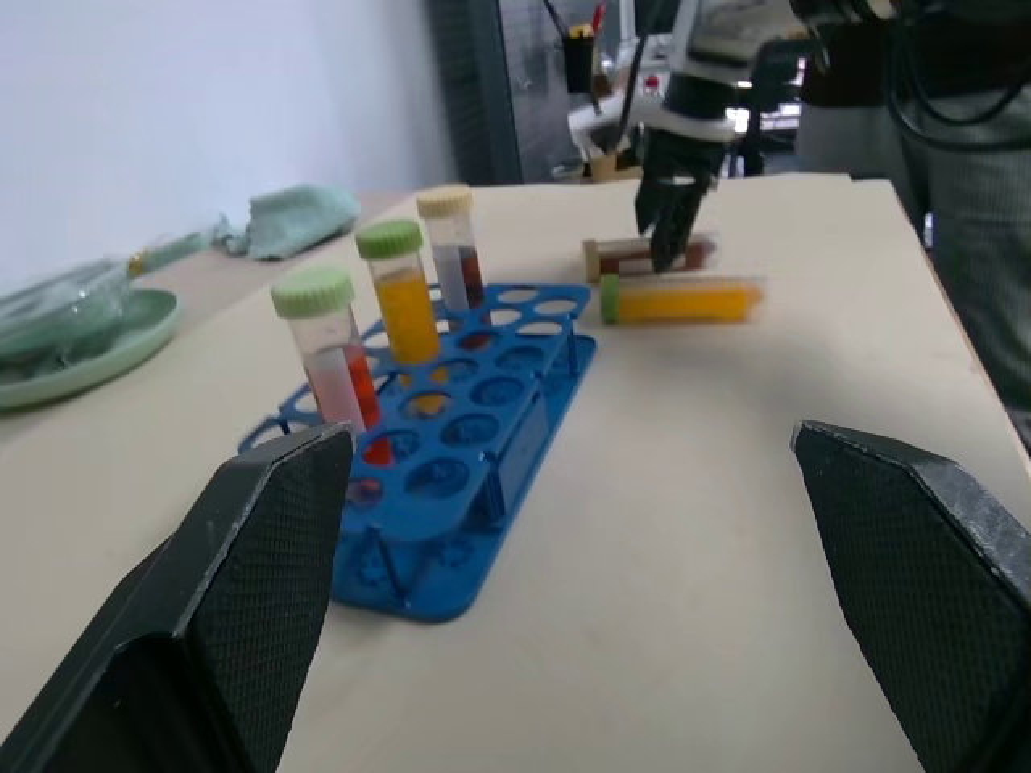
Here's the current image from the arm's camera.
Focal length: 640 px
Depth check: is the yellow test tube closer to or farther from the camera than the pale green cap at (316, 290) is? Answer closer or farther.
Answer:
farther
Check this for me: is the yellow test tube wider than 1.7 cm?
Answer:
yes
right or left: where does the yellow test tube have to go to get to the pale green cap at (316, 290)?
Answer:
left
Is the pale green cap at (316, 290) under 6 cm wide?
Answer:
yes
